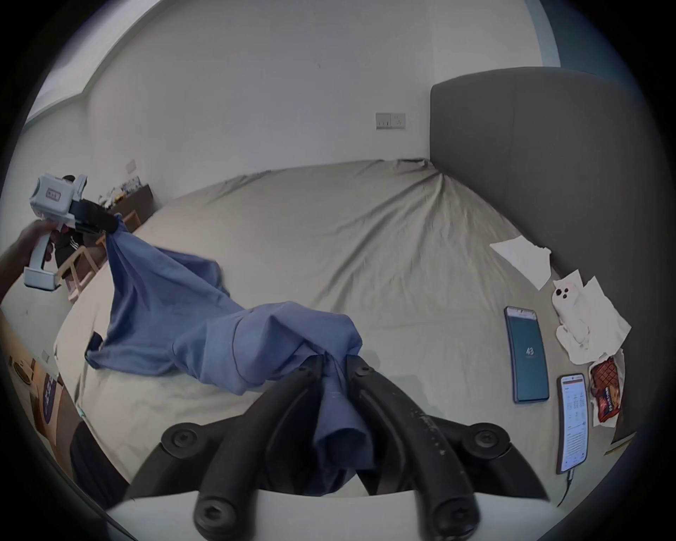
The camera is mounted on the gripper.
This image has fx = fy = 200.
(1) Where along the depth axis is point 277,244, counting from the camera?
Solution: 18.5 inches
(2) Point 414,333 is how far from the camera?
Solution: 10.3 inches
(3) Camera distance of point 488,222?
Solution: 18.3 inches
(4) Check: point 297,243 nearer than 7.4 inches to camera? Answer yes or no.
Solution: No
